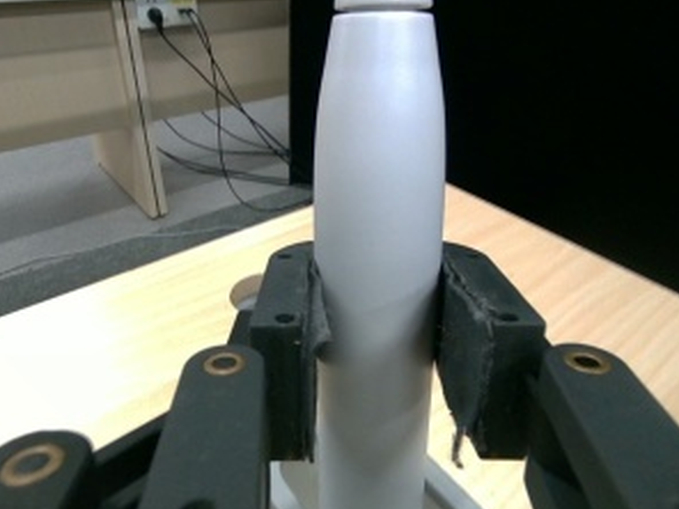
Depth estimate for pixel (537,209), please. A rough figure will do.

0.87 m

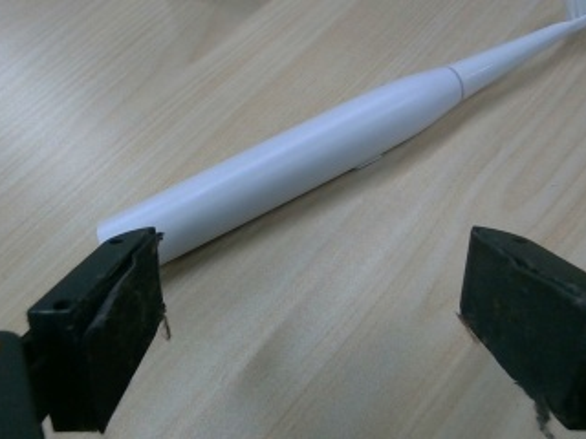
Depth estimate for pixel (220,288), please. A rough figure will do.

0.15 m

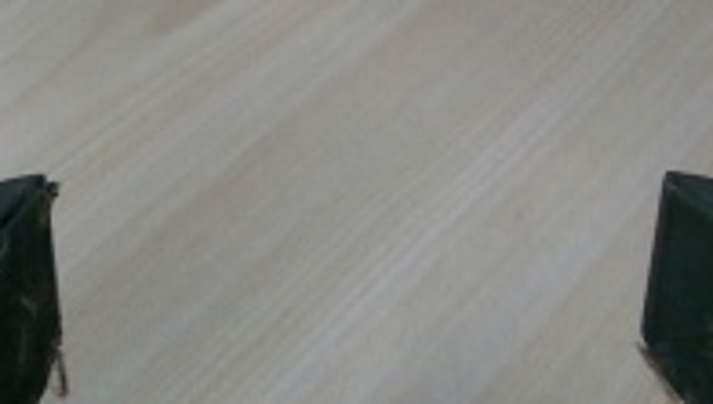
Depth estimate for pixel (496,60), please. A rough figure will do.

0.21 m

